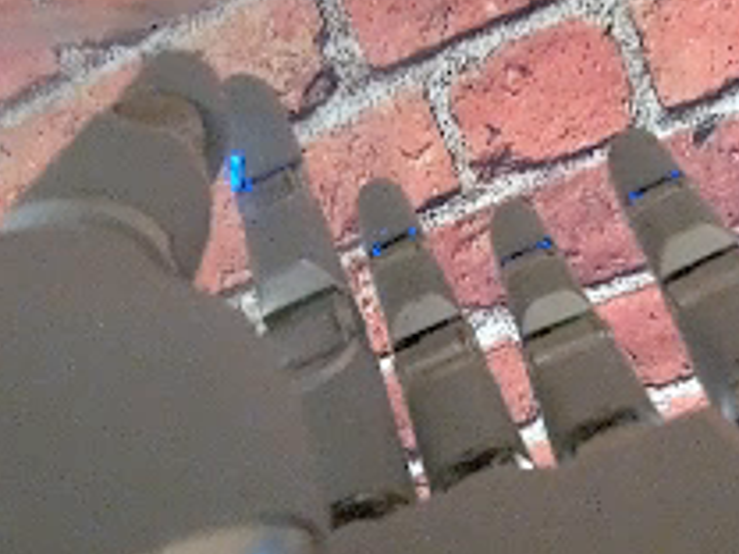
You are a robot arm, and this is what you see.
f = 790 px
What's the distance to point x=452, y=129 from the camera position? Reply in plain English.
Seen from the camera, point x=452, y=129 lies at a depth of 0.408m.
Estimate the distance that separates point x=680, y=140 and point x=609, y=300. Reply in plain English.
The segment joining point x=680, y=140 and point x=609, y=300 has a length of 0.087m.
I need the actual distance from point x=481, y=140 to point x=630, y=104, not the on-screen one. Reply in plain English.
Measured in 3D, the distance from point x=481, y=140 to point x=630, y=104 is 0.075m.
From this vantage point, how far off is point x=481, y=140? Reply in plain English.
From where the picture was taken, point x=481, y=140 is about 0.406m away.
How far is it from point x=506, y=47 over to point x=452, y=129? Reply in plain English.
Measured in 3D, the distance from point x=506, y=47 to point x=452, y=129 is 0.046m.
